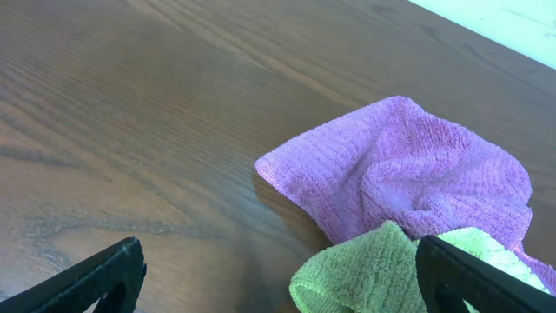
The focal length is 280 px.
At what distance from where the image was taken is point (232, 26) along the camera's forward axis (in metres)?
0.33

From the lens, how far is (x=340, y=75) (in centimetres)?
33.3

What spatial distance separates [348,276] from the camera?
14.5 cm

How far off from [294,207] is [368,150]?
7.9 cm

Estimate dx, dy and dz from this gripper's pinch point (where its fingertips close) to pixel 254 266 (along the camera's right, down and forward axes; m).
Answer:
(-0.014, 0.041, 0.097)

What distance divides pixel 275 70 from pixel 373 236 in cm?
21.3

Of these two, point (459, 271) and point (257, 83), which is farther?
point (257, 83)

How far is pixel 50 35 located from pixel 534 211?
0.51 m

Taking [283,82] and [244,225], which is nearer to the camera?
[244,225]

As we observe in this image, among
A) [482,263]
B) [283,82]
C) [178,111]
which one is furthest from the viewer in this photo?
[283,82]

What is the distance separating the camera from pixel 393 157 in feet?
0.78

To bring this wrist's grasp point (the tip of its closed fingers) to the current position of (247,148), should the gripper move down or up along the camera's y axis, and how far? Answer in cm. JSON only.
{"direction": "up", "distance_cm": 4.1}

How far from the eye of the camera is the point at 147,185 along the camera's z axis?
0.666 feet

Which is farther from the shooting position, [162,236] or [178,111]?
[178,111]

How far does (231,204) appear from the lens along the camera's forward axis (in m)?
0.21

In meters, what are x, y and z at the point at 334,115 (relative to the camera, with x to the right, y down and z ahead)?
(0.061, -0.042, 0.293)

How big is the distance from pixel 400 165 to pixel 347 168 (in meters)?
0.04

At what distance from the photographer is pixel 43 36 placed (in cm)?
25.0

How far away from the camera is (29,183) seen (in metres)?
0.18

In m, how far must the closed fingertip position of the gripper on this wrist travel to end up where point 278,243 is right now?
0.11

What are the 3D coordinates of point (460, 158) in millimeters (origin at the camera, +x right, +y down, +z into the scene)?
(153, 3, 231)

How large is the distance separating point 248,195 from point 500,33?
0.57 meters

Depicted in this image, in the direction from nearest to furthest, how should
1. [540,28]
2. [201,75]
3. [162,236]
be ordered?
[162,236] < [201,75] < [540,28]

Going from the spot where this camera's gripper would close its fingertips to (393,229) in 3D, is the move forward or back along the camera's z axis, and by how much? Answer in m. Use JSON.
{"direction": "forward", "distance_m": 0.057}

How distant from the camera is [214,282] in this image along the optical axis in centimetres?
18.1

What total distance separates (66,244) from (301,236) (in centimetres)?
15.3

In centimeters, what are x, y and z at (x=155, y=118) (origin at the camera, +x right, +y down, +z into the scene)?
(-10.0, -3.1, 23.5)
